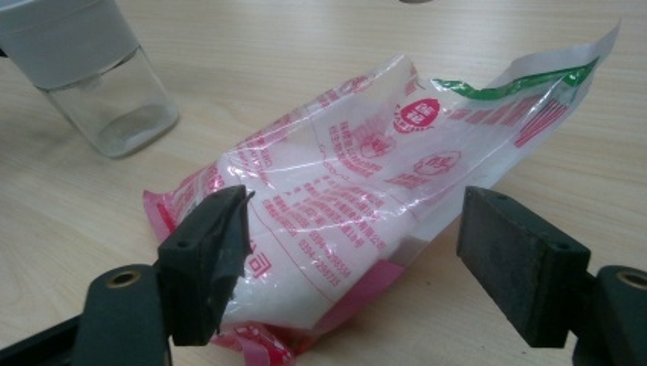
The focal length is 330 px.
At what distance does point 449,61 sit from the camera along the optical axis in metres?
0.286

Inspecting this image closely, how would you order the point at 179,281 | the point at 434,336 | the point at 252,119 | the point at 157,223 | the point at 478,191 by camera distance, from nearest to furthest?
the point at 179,281, the point at 478,191, the point at 434,336, the point at 157,223, the point at 252,119

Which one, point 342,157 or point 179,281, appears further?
point 342,157

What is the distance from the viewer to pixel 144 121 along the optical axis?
251 millimetres

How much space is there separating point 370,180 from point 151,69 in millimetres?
206

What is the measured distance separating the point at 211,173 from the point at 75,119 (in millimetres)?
155

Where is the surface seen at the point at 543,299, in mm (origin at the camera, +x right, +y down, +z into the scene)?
(45, 24, 67)

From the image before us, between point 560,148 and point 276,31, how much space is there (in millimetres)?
312

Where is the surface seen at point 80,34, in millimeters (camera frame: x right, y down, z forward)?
(-148, -92, 201)

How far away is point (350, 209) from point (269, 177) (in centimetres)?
4.8

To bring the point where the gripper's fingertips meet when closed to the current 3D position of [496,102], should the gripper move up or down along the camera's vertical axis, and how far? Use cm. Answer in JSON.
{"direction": "up", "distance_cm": 4.7}

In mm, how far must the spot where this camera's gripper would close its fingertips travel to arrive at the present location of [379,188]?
25

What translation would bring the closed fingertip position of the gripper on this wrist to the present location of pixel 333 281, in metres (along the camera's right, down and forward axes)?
(-0.005, 0.026, 0.004)

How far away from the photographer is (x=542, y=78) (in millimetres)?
146

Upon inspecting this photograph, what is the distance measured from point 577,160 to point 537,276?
175 mm

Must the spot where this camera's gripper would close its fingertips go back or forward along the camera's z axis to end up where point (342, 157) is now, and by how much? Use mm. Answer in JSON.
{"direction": "forward", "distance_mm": 52}

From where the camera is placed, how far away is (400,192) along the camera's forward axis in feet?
0.414

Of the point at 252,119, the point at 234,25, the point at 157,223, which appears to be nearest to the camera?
the point at 157,223

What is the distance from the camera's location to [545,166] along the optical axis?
19.9 cm

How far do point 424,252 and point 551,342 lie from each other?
10.4cm

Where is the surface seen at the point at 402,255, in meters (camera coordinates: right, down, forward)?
(0.030, 0.027, 0.124)

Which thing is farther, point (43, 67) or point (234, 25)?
point (234, 25)

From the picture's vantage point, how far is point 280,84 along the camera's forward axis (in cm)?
30.4

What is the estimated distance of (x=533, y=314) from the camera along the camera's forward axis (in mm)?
69

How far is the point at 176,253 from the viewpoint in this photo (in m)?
0.065

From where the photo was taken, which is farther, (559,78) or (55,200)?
(55,200)

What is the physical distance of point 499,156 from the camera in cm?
12.6
